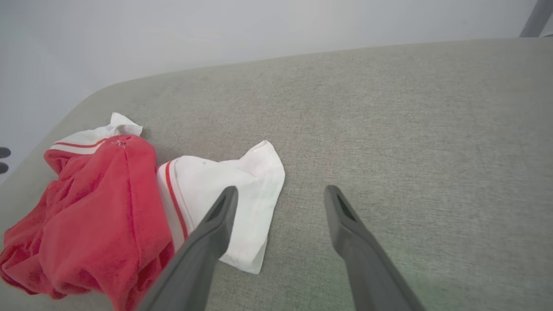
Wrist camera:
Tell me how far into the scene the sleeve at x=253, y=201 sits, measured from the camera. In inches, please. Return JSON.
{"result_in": 6.9}

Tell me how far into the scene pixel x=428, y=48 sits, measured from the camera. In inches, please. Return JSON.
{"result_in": 10.9}

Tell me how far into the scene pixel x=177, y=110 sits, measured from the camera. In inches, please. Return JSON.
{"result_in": 13.0}

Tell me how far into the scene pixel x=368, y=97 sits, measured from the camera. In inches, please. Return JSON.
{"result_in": 9.3}

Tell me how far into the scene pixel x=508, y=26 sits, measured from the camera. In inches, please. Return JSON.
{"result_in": 14.2}

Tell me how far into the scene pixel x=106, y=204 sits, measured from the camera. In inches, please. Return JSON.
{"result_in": 5.6}

